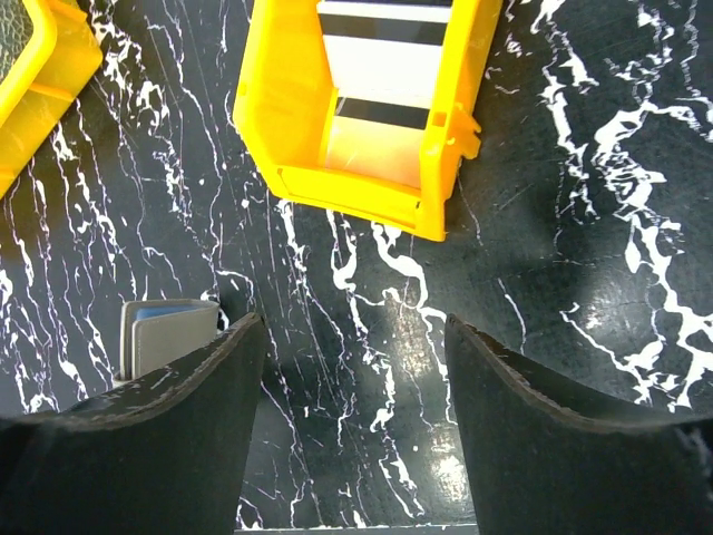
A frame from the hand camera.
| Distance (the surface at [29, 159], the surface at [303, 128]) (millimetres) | 358 |
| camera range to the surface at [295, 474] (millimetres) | 337 |
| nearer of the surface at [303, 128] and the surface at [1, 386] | surface at [303, 128] |
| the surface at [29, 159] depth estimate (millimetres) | 451 |
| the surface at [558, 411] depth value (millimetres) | 71 |
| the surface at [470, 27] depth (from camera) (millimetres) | 188 |
